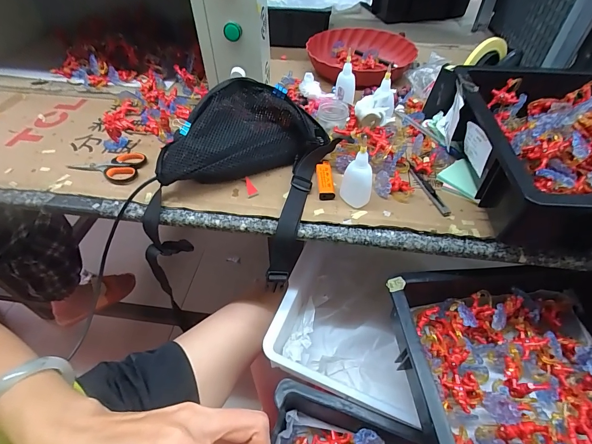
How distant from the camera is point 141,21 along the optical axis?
0.908 meters

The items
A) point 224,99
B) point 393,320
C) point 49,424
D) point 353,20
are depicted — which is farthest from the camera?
point 353,20

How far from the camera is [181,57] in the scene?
72.1cm

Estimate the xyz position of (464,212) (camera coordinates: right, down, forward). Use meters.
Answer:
(0.235, -0.014, 0.447)

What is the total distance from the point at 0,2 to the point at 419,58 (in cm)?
132.5

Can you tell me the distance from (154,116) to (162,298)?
27.66 inches

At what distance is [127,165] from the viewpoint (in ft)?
1.696

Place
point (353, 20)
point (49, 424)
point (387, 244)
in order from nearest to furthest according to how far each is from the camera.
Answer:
point (49, 424) < point (387, 244) < point (353, 20)

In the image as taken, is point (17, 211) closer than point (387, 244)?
No

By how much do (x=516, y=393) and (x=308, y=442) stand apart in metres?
0.292

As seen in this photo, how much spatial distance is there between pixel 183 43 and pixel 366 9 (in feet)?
2.079

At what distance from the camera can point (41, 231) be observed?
74.3 cm

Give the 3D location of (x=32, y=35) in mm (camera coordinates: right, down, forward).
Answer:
(-875, -620, 1066)

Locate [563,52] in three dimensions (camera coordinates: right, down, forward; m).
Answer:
(0.468, -0.297, 0.561)

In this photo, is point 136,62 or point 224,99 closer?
point 224,99

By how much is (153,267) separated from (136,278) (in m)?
0.687

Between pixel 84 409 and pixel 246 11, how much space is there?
0.579 m

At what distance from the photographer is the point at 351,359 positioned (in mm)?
552

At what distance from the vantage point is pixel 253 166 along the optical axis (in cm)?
49.5

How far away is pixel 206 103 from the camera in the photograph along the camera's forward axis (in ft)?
1.513

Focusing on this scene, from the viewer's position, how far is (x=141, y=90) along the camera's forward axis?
677 mm

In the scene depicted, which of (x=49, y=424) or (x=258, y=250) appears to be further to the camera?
(x=258, y=250)

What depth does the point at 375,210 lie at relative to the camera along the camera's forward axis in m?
0.450
